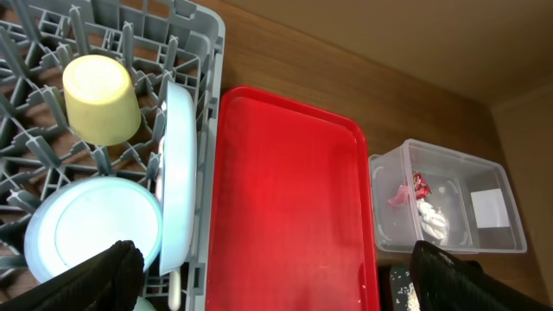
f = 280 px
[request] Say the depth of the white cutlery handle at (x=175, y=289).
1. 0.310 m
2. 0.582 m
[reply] 1
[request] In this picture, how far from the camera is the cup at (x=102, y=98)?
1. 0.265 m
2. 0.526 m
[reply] 1
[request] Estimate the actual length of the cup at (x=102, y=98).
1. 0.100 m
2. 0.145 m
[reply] 1
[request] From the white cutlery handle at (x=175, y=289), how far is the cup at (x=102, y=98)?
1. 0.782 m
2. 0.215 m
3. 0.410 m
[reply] 2
